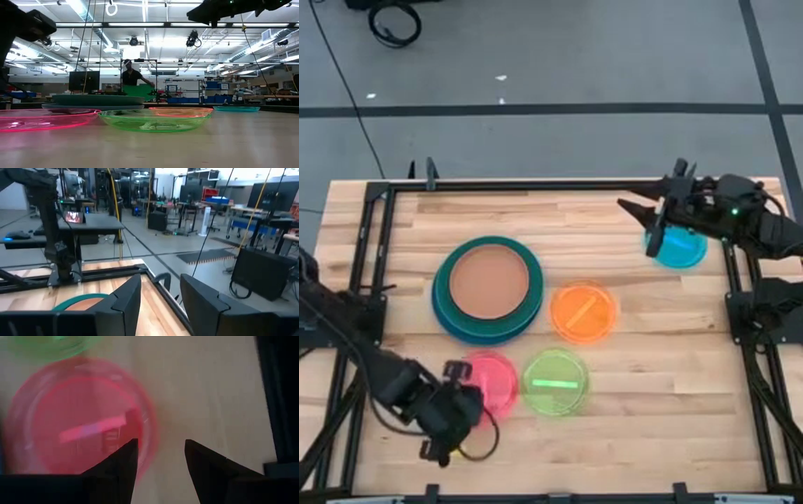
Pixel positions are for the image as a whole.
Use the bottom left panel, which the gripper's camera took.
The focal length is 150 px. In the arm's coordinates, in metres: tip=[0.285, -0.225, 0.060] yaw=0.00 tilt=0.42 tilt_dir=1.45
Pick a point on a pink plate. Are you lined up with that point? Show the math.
Pink plate: at (79, 420)
Going straight down, the gripper lands at: (156, 442)
Error right in the picture ≈ -0.086 m
Error up in the picture ≈ 0.024 m
Picture right, in the arm's axes = (cos(yaw), sin(yaw)) = (cos(0.00), sin(0.00)) = (1.000, 0.000)
Picture up, in the arm's axes = (-sin(yaw), cos(yaw)) = (0.000, 1.000)
Move = error right · picture right + error up · picture up = -0.086 · (1.000, 0.000) + 0.024 · (0.000, 1.000) = (-0.086, 0.024) m
New position = tip + move = (0.285, -0.225) + (-0.086, 0.024) = (0.199, -0.201) m
Distance to move = √((-0.086)² + 0.024²) = 0.089 m
Lined up (within 0.02 m)? 0.089 ≥ 0.02, so no
